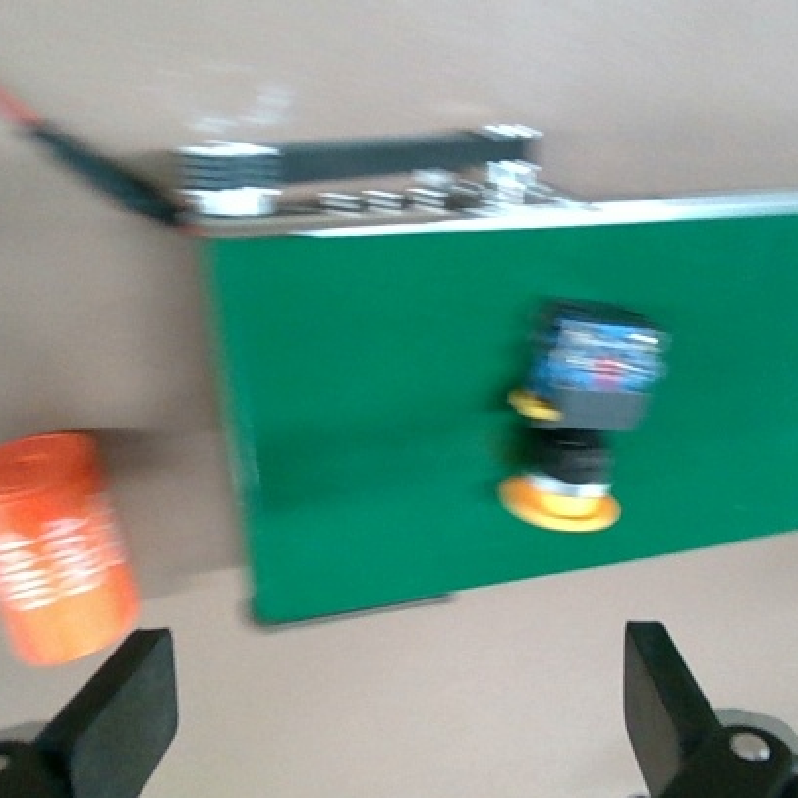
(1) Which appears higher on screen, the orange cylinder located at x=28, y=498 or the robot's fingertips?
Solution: the orange cylinder located at x=28, y=498
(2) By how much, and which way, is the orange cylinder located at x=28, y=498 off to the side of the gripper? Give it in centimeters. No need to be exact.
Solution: left: 14 centimeters
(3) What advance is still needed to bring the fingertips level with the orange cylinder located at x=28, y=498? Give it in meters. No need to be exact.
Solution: roughly 0.11 meters
